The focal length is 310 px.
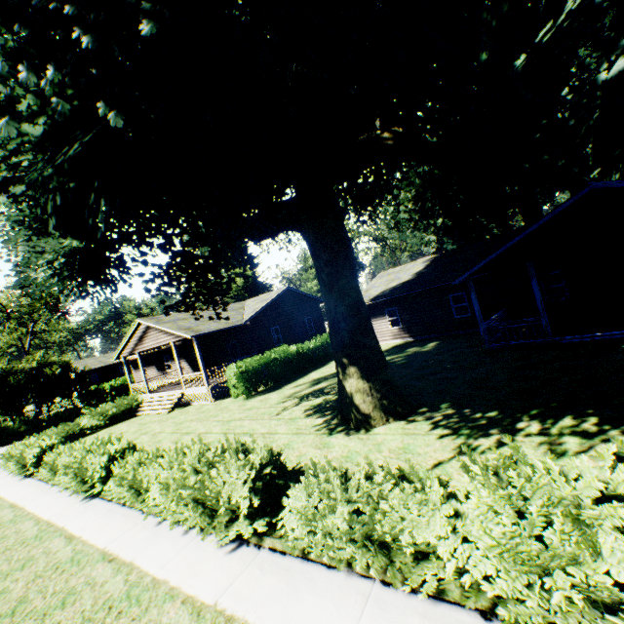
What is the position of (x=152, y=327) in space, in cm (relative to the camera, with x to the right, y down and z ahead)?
(-1149, 109, 2248)

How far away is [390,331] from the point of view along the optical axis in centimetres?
2431

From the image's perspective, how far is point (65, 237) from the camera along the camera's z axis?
10531 millimetres

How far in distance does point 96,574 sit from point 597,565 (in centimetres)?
818

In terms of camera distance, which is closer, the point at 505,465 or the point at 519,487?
the point at 519,487

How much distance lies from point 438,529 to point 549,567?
4.02 feet

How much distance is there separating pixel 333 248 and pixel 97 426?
21.4 meters

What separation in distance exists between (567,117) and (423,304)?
1781 cm

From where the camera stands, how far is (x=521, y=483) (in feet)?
12.7

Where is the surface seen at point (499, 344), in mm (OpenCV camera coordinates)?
(8826, 1536, 14672)

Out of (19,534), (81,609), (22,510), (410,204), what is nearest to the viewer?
(81,609)

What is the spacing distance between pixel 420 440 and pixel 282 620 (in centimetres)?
520

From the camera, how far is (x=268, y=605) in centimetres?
446

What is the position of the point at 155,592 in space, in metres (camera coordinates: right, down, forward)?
(-2.65, 4.75, 5.29)

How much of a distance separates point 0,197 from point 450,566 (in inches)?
571

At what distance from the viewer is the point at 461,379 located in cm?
1190

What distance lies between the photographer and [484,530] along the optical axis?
395 centimetres

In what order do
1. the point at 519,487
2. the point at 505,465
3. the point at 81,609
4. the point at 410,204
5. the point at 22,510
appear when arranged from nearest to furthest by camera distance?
1. the point at 519,487
2. the point at 505,465
3. the point at 81,609
4. the point at 22,510
5. the point at 410,204

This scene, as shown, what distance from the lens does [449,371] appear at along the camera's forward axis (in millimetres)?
13234

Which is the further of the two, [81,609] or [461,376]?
[461,376]

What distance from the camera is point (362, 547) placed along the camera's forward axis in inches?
191

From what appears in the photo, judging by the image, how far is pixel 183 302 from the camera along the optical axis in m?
11.4

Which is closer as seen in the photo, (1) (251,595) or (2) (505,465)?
(2) (505,465)
